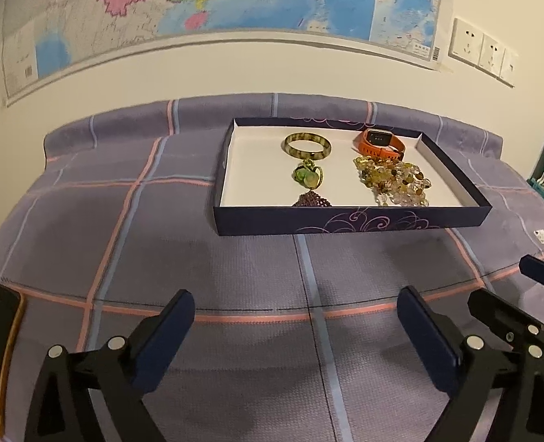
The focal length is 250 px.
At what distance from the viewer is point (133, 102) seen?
1.173 ft

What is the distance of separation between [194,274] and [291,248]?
7.9 centimetres

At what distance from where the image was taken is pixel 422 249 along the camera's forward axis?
200 mm

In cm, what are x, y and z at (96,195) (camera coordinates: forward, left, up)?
(23.9, 20.6, 3.0)

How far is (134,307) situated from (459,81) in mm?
627

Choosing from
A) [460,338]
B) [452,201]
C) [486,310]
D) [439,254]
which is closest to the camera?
[460,338]

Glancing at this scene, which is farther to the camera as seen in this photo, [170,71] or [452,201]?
[170,71]

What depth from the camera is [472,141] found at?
415 mm

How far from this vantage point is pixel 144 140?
33.1 centimetres

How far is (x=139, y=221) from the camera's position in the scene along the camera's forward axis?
215mm

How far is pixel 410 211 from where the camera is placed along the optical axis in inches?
7.82

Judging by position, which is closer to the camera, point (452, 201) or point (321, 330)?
point (321, 330)

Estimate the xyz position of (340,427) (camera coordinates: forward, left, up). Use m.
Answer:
(0.102, -0.036, -0.118)

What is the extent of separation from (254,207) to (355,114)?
0.999 feet

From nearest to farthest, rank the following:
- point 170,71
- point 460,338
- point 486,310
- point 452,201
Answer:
point 460,338 → point 486,310 → point 452,201 → point 170,71

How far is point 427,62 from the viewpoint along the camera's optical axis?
329 mm

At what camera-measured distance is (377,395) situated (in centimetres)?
11.5

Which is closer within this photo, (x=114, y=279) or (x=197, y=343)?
(x=197, y=343)

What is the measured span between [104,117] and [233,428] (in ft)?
1.572

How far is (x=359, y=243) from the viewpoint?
206 mm

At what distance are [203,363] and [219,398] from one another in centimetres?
2.4

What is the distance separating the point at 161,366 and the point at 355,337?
0.122m

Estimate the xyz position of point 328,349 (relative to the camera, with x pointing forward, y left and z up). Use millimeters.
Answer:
(140, -34, -82)
